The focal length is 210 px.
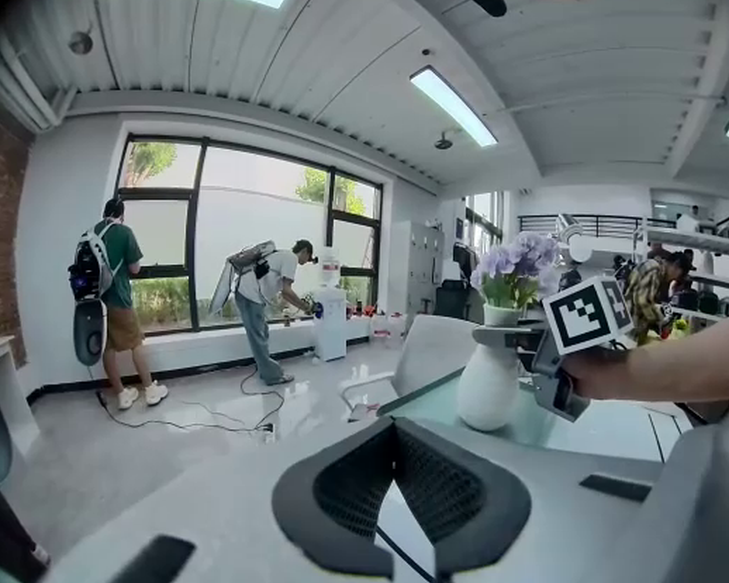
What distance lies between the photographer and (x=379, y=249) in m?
3.495

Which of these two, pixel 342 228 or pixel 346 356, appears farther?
pixel 342 228

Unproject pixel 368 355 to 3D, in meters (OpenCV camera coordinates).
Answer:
(0.036, 0.818, 2.635)

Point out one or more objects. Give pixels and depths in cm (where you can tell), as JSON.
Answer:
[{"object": "vase", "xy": [490, 380], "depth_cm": 25.9}, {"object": "tray", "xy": [603, 434]}]

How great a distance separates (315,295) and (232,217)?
1338 mm

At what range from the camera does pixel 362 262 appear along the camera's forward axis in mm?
3426

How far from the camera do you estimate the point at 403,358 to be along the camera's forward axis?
991 millimetres

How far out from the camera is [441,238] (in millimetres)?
3426

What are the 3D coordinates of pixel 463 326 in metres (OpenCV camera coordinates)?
(0.419, 0.142, 0.827)

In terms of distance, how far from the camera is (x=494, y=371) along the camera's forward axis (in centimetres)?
25.8

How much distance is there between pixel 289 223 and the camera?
2670 millimetres

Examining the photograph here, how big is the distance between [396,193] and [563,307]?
3.562 meters

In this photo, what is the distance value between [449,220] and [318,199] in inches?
110.45

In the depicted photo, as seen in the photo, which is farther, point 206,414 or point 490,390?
point 206,414

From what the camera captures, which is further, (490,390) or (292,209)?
(292,209)

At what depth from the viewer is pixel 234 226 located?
7.483ft

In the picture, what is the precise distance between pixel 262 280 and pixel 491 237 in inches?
239.45

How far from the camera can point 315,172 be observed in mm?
2791
